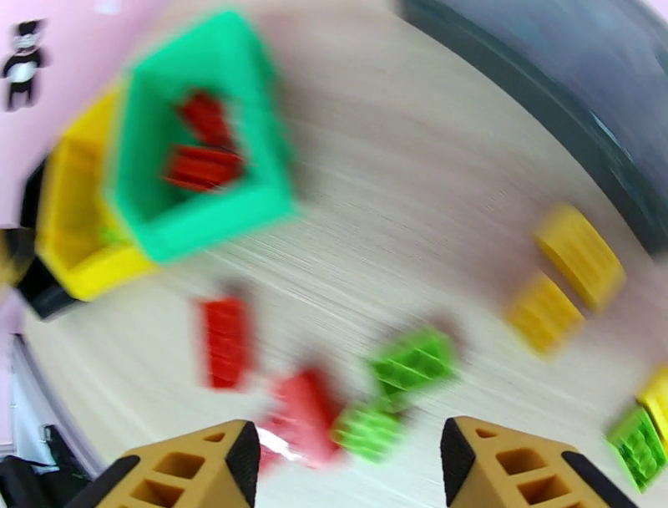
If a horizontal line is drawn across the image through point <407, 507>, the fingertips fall above it.
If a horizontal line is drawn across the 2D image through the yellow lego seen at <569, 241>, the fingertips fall below it.
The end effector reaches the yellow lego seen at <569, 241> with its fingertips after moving 0.13 m right, 0.02 m up and 0.10 m forward.
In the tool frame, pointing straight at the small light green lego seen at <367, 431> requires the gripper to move down.
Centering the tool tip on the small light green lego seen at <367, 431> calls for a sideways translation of 0.01 m right.
